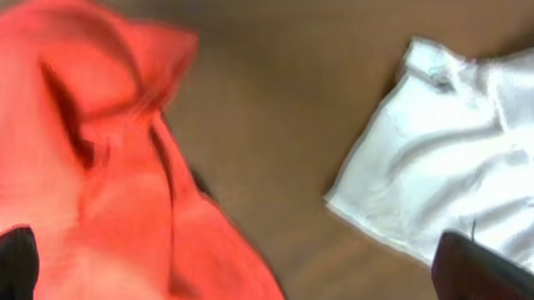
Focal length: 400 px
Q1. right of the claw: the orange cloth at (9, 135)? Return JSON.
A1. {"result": false}

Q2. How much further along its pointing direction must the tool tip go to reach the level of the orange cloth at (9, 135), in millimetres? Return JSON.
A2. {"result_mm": 118}

